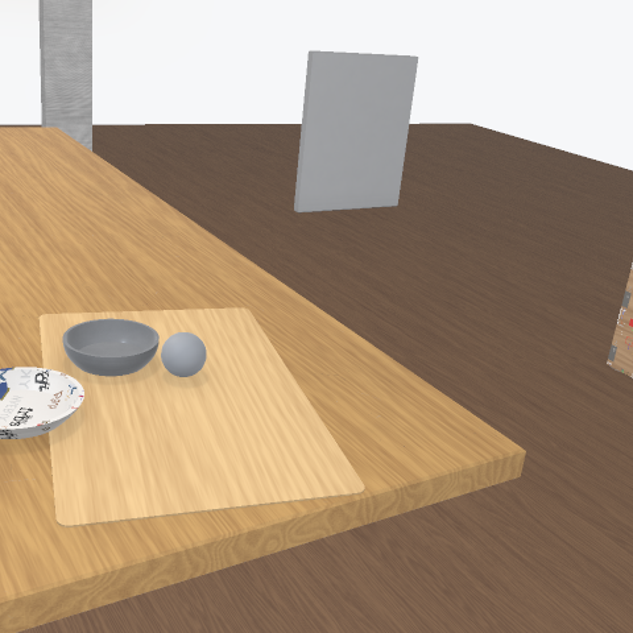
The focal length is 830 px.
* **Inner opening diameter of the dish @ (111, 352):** 7.8 cm
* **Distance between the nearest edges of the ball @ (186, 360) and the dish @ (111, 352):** 0.7 cm
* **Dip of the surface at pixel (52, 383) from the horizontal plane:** 52 deg
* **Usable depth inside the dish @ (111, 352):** 2.0 cm
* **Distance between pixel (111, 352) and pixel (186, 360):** 8.8 cm
